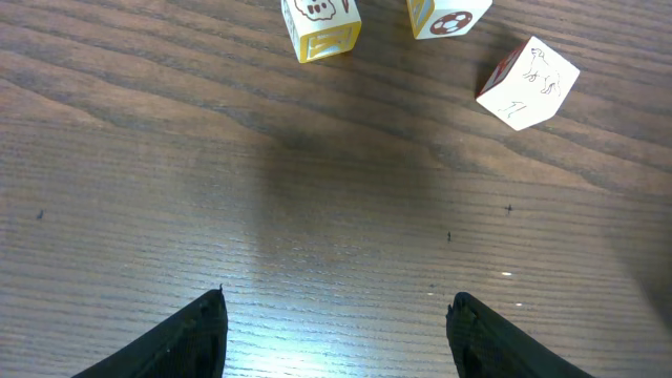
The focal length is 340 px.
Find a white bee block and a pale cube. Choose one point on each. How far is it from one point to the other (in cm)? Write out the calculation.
White bee block: pixel (528, 85), depth ≈ 16.2 cm
Pale cube: pixel (442, 17), depth ≈ 16.9 cm
Offset across the image ≈ 5.3 cm
Depth offset = 16.9 − 16.2 = 0.7 cm
Straight-line distance = √(offset across the image² + depth offset²) = √(5.3² + 0.7²) = 5.3 cm
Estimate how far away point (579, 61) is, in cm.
20.0
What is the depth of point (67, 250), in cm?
16.0
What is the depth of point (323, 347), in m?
0.170
